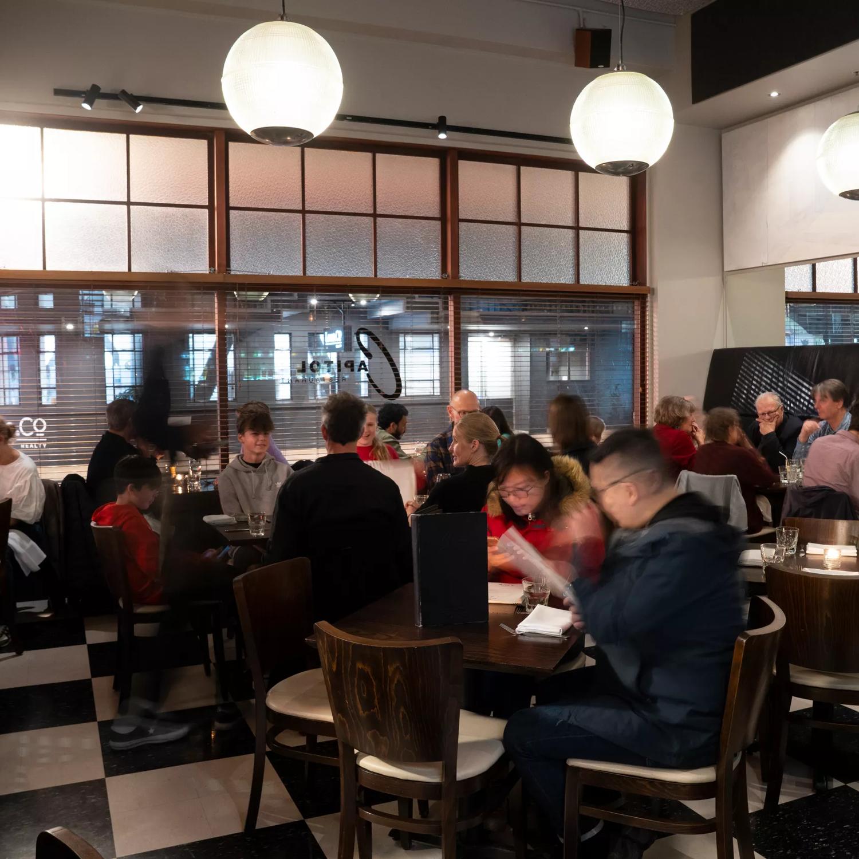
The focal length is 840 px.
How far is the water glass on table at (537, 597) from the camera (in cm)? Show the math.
Endpoints: (528, 579), (528, 613)
Physical size ~ 10.5 cm
Size in the image = 613 - 579 = 34 px
Distance from the camera = focal length * physical size / size in the image = 840 * 10.5 / 34 = 259.4 cm
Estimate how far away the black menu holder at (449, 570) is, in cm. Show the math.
Endpoints: (447, 513), (450, 627)
Physical size ~ 32.1 cm
Size in the image = sqrt((450 - 447)**2 + (627 - 513)**2) = 114 px
Distance from the camera = focal length * physical size / size in the image = 840 * 32.1 / 114 = 236.5 cm
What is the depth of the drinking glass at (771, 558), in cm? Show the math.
Endpoints: (763, 544), (763, 570)
Physical size ~ 10.0 cm
Size in the image = 570 - 544 = 26 px
Distance from the camera = focal length * physical size / size in the image = 840 * 10.0 / 26 = 323.1 cm
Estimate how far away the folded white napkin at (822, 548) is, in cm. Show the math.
Endpoints: (805, 548), (856, 551)
Physical size ~ 20.3 cm
Size in the image = sqrt((856 - 805)**2 + (551 - 548)**2) = 51 px
Distance from the camera = focal length * physical size / size in the image = 840 * 20.3 / 51 = 334.4 cm
